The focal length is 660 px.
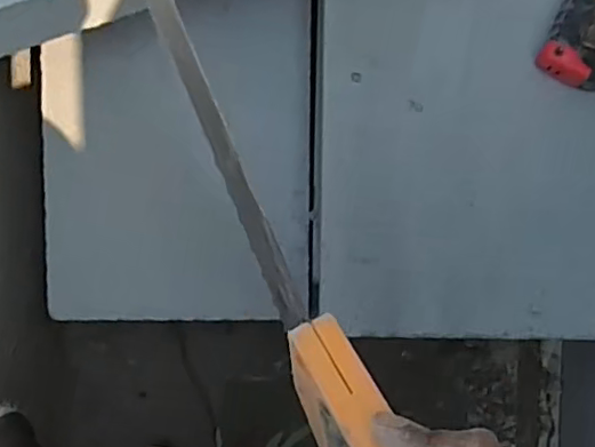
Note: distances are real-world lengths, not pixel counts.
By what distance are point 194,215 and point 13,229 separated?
0.14 m

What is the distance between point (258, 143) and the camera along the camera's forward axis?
20.33 inches

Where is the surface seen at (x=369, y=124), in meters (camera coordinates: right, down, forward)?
(0.048, -0.063, 0.438)

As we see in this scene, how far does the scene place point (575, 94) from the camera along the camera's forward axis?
0.44m

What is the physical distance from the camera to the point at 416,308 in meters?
0.43

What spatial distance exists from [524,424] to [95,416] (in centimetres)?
43.3

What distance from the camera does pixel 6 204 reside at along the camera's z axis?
50.8cm

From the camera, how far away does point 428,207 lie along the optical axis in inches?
17.21

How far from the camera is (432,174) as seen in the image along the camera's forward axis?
439 millimetres

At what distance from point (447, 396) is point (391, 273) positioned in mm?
273

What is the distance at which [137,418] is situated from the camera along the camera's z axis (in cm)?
65.1

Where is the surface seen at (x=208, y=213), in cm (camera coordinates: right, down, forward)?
(-6.8, -0.6, 51.3)

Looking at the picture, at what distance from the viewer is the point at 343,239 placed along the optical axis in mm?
436

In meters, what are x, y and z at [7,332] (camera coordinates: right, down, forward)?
(-0.219, 0.084, 0.504)

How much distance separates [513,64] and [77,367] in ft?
1.55

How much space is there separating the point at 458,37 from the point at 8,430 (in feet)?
1.15

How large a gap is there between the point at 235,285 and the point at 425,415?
267 mm

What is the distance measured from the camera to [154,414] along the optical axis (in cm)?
65.5
